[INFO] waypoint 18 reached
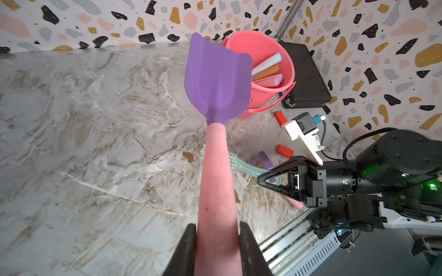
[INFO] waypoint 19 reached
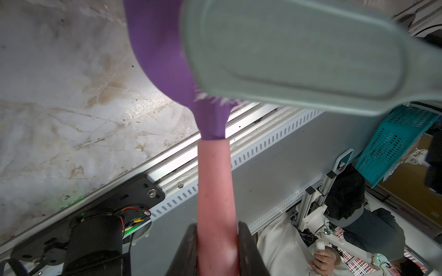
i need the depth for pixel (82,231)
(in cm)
about 22.1 centimeters
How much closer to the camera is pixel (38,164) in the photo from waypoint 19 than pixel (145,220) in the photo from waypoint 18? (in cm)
20.7 centimeters
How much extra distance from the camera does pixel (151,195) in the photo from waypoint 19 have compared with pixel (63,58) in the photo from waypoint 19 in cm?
about 11.9 centimeters
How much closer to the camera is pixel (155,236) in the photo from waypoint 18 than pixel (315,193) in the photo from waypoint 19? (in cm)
27.0 centimeters
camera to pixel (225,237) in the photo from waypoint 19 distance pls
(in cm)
about 7.4 centimeters
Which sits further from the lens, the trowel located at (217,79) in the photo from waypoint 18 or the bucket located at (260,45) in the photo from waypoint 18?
the bucket
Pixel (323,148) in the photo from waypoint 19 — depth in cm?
about 50.0 centimeters
